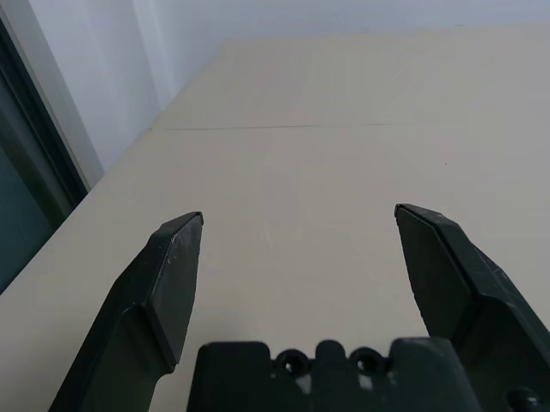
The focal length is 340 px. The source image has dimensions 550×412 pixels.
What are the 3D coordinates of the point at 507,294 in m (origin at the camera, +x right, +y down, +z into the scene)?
(0.050, 0.019, 0.072)

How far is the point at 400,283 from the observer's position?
254mm

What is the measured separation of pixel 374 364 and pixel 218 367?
29mm

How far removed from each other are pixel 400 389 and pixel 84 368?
58 millimetres

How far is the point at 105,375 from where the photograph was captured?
0.066m

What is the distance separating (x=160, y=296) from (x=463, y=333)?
0.074 metres

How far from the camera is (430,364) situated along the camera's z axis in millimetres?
60

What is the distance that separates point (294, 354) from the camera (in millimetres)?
62

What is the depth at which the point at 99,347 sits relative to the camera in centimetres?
6.7

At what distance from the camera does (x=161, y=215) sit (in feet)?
1.121

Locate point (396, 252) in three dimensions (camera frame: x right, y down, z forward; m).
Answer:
(0.100, 0.037, 0.280)

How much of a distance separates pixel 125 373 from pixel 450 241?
0.278ft

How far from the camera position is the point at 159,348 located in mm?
85

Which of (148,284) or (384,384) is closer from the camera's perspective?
(384,384)

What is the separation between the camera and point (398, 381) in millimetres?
58

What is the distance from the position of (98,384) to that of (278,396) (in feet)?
0.116

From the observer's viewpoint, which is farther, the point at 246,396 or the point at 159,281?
the point at 159,281

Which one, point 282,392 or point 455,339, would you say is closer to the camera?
point 282,392

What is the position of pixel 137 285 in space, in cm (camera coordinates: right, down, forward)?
(-3.3, 1.8, 8.0)

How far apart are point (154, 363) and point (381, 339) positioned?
0.172 meters

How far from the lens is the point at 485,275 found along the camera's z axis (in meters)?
0.077
